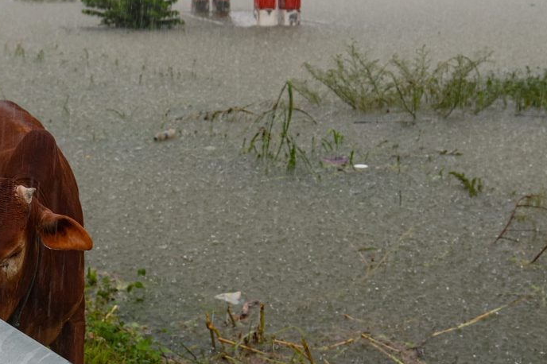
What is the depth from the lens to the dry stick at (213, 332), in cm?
371.5
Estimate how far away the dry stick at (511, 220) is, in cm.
502.7
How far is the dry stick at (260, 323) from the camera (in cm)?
373.4
